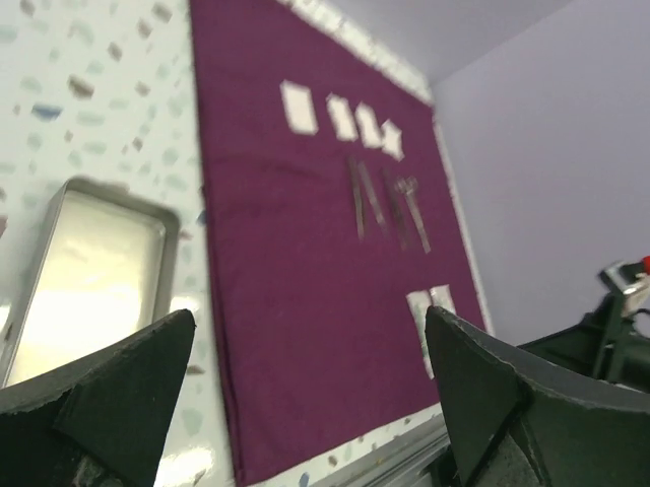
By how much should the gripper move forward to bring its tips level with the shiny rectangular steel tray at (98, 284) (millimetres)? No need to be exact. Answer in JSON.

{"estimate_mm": 94}

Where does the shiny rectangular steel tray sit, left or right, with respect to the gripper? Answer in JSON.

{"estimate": "left"}

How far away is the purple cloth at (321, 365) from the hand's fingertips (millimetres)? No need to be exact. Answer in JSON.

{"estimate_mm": 300}

